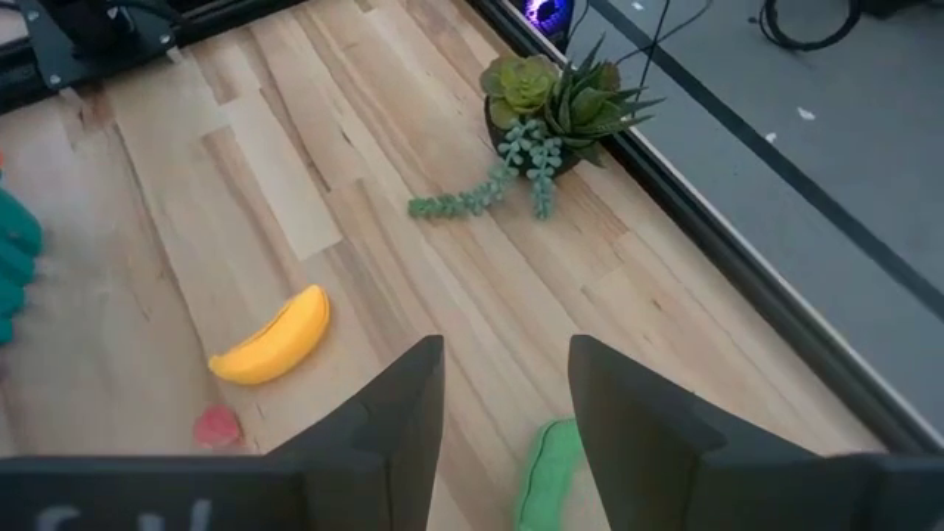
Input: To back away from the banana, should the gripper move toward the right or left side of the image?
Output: right
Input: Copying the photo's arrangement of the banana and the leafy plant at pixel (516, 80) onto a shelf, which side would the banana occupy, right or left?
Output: left
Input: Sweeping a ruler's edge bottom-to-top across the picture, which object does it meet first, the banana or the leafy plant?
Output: the banana
